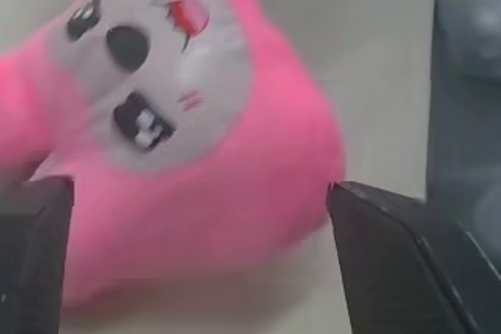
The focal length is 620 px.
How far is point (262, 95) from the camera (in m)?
0.15
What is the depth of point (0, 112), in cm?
17.6
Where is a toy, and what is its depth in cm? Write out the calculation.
Pixel: (163, 93)
Opposite edges: (76, 8), (236, 267)
Span in the image = sqrt((236 - 76)**2 + (267 - 8)**2) = 304 px
Real span ~ 8.1 cm
Distance = focal length * real span / span in the image = 620 * 8.1 / 304 = 16.5 cm
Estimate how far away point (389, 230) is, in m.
0.08
